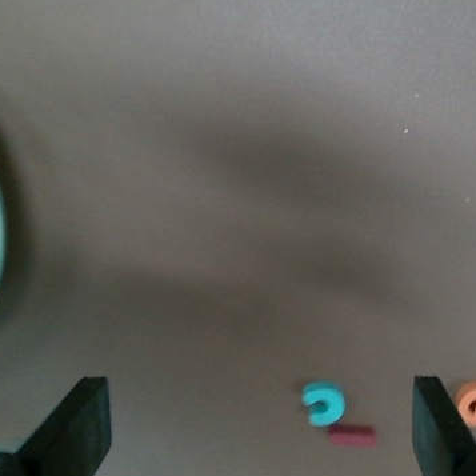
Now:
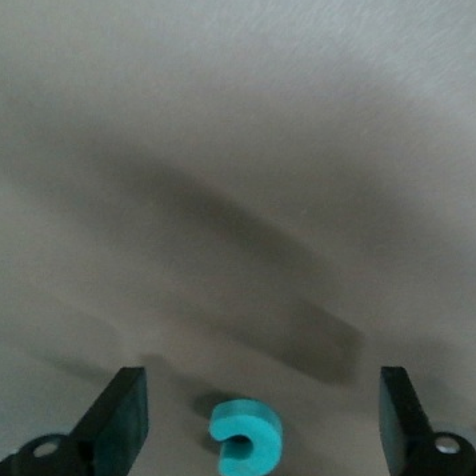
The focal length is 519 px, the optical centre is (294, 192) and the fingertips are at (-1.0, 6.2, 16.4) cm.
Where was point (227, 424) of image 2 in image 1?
[312, 395]
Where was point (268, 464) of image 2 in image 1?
[338, 414]
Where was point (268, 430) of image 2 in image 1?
[336, 396]
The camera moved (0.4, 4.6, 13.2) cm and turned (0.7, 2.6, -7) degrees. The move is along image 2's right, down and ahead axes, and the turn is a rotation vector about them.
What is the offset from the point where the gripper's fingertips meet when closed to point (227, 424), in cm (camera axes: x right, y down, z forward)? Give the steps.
In image 1: (312, 395)
Lens distortion: small, but the point shifts too little to triangulate reliably
Depth ≈ 15.8 cm
Right of the camera = (x - centre x) × depth / focal length = (227 - 294) × 15.8 / 519 = -2.0 cm
Down from the camera = (y - centre y) × depth / focal length = (424 - 192) × 15.8 / 519 = 7.1 cm
From the fingertips = (right, down, depth) - fingertips = (-2.0, 7.1, 15.8) - (-1.0, 6.2, 16.4) = (-1.0, 0.9, -0.6) cm
Between the fingers? yes
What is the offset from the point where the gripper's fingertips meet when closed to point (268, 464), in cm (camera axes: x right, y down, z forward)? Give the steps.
In image 1: (338, 414)
Lens distortion: small
With the camera's turn undone = (338, 414) rotated by (-0.7, -2.6, 7) degrees = (287, 423)
Disparity in y = 423 - 464 = -41 px
Pixels from centre = 423 - 192 = 231 px
Depth = (focal length × move down - pixels from centre × move ahead) / disparity = (519 × 4.6 - 231 × 13.2) / (-41) = (2387.4 - 3049.2) / (-41) = -661.8 / (-41) = 16.1 cm
Right of the camera = (x - centre x) × depth / focal length = (268 - 294) × 16.1 / 519 = -0.8 cm
Down from the camera = (y - centre y) × depth / focal length = (464 - 192) × 16.1 / 519 = 8.4 cm
From the fingertips = (right, down, depth) - fingertips = (-0.8, 8.4, 16.1) - (-1.0, 6.2, 16.4) = (0.2, 2.2, -0.3) cm
Between the fingers? no
